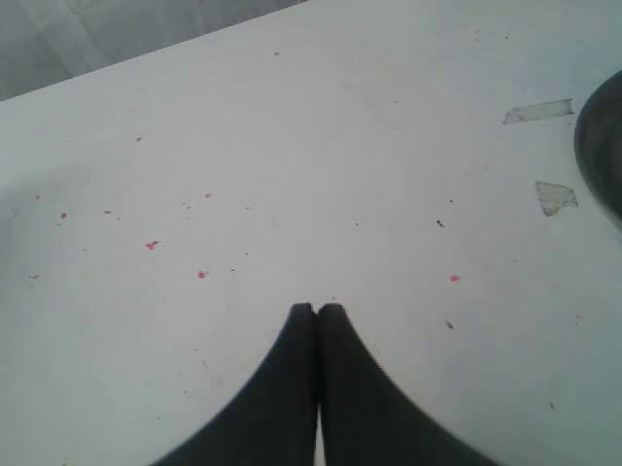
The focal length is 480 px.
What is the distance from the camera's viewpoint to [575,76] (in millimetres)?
392

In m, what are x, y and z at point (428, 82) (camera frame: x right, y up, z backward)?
(0.108, 0.119, -0.440)

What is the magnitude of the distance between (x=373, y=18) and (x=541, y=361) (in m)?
0.451

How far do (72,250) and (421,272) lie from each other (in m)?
0.279

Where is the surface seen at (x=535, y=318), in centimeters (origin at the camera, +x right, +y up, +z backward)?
(11.8, -5.6, -25.1)

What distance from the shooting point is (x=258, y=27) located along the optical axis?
2.112 feet

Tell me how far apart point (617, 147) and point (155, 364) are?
321mm

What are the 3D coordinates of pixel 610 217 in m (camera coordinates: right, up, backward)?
(0.178, -0.004, -0.285)

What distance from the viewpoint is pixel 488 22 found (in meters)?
0.493

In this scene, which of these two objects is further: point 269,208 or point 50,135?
point 50,135

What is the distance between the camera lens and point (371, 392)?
78mm

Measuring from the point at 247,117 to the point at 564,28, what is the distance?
0.309 meters

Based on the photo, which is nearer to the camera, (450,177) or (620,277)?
(620,277)

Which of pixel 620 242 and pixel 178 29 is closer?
pixel 620 242

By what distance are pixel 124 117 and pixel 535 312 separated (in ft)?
1.543

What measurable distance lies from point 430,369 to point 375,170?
0.167 meters

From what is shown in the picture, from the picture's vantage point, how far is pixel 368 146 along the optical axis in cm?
39.3

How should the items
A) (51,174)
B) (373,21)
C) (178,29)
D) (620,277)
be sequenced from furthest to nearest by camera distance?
1. (178,29)
2. (373,21)
3. (51,174)
4. (620,277)

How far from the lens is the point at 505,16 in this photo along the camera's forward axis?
1.616ft

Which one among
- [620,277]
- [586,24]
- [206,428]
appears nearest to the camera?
[206,428]

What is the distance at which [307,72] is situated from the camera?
1.685 feet

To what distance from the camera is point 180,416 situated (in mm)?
262

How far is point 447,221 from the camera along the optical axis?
1.026 ft
